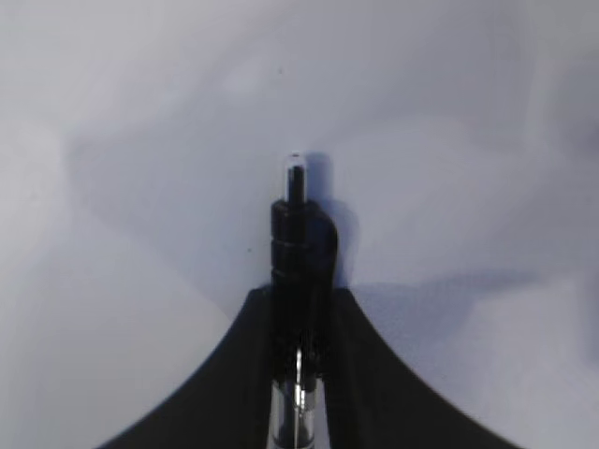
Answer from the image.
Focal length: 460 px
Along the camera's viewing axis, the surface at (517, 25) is 0.095 meters out.
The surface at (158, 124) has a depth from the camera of 0.109 meters.
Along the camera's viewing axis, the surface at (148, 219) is 0.117 meters out.
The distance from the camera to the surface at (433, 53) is 0.098 meters.
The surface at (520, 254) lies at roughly 0.110 meters from the camera.
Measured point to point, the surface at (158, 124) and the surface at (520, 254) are 0.091 meters apart.
